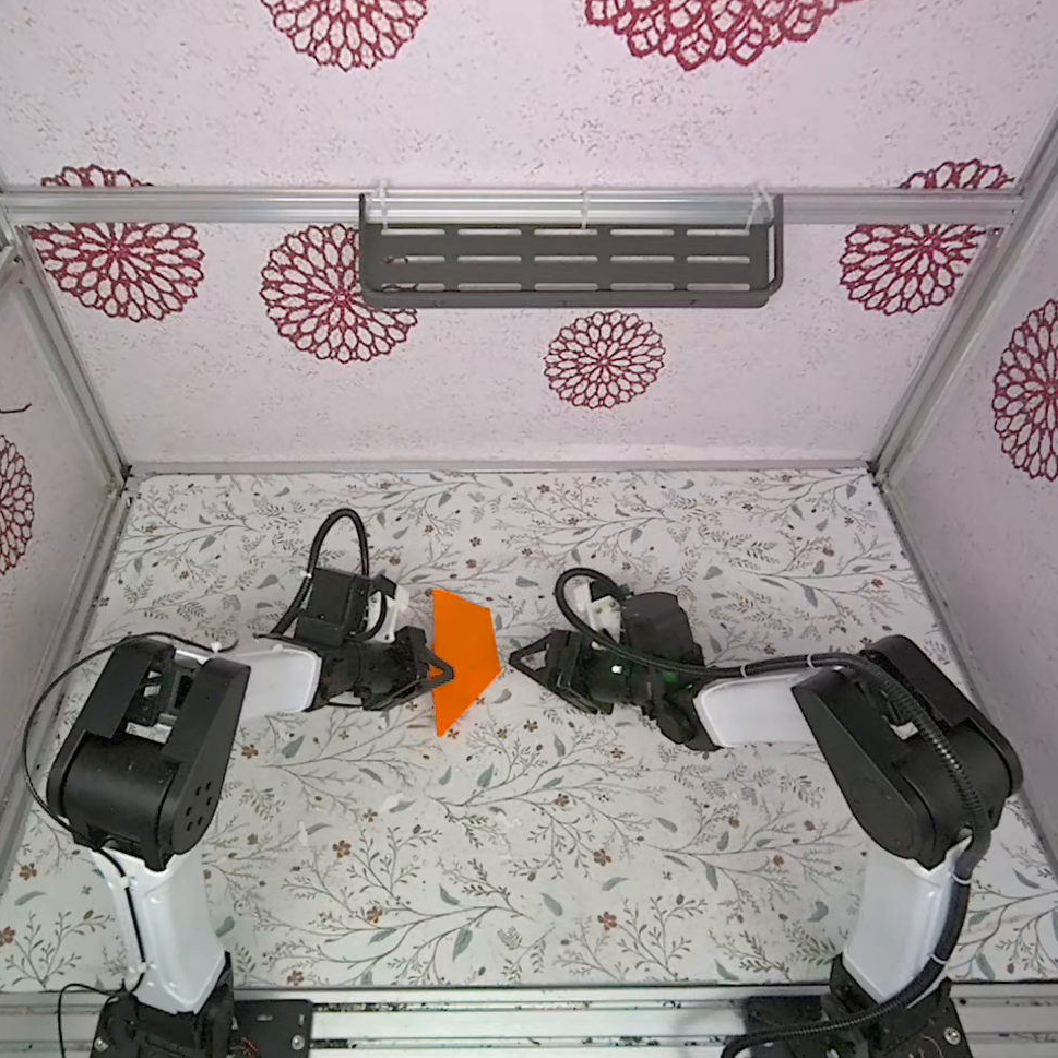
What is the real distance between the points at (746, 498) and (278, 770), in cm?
76.4
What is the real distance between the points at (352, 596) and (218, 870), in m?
0.326
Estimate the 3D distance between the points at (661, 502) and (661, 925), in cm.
59.2
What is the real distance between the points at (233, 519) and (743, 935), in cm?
83.5
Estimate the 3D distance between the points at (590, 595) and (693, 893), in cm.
33.2
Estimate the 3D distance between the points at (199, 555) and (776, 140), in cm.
89.1
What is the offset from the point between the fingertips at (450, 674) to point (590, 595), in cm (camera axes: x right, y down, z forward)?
16.2, -9.7, -3.6
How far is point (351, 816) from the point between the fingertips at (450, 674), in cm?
19.6
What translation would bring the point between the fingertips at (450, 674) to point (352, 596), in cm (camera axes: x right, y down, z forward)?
-9.8, -10.2, -14.3
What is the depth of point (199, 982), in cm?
63.8
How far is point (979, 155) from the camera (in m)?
0.929
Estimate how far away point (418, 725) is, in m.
0.976
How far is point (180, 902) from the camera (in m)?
0.586
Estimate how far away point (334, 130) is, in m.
0.899
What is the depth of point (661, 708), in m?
0.785
